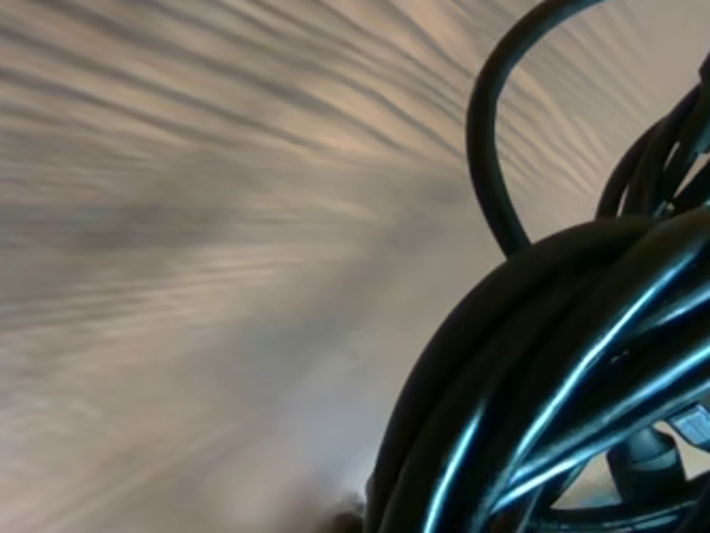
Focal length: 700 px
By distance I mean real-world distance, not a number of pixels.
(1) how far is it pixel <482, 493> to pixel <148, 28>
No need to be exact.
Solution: Somewhere around 98 mm.
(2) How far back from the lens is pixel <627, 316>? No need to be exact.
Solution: 83 mm, roughly.
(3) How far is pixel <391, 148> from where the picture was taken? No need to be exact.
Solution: Looks like 233 mm.
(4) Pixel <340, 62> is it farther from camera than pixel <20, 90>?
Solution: yes
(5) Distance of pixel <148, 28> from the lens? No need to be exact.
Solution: Estimated at 127 mm.
